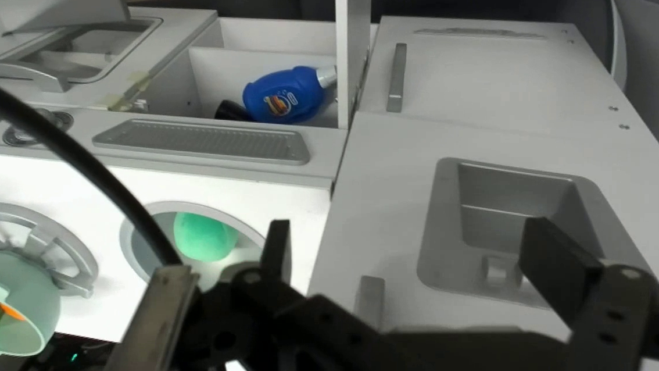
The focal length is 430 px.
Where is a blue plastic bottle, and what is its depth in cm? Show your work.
Pixel: (282, 98)
Edges: (246, 107), (327, 87)
Span in pixels = √((327 − 246)² + (107 − 87)²) = 83 px
Real span ≈ 10.4 cm
Distance = focal length × real span ÷ span in pixels = 430 × 10.4 ÷ 83 = 53.9 cm
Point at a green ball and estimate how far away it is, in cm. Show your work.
Pixel: (205, 236)
Edges: (173, 230), (233, 247)
Span in pixels = √((233 − 173)² + (247 − 230)²) = 62 px
Real span ≈ 5.7 cm
Distance = focal length × real span ÷ span in pixels = 430 × 5.7 ÷ 62 = 39.5 cm
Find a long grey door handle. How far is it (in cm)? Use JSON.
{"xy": [47, 78], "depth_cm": 43.9}
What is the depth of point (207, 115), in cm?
60.2
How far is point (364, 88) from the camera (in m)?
0.425
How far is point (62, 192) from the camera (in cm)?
37.0
